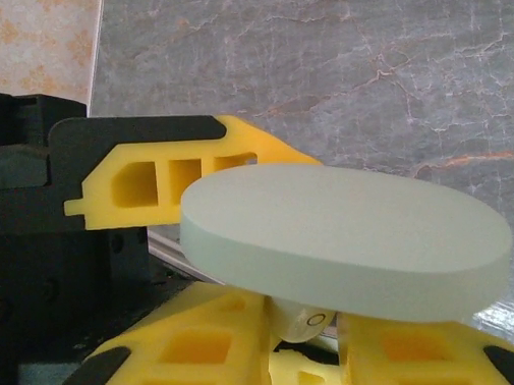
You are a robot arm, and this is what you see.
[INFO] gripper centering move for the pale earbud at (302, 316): Left by 1 mm / down by 5 mm.
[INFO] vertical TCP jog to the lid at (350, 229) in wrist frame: Up by 34 mm.
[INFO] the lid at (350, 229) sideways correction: Right by 7 mm.
